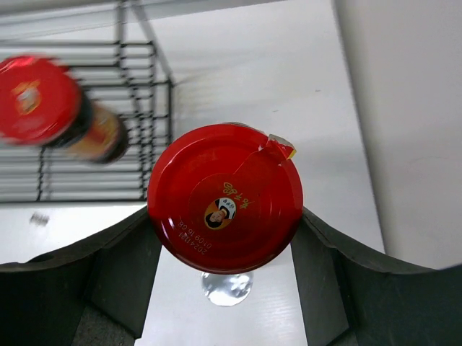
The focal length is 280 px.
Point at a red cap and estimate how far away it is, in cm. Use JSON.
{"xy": [225, 194], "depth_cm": 11.7}
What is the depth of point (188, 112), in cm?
48.0
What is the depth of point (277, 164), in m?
0.117
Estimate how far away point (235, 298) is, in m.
0.316
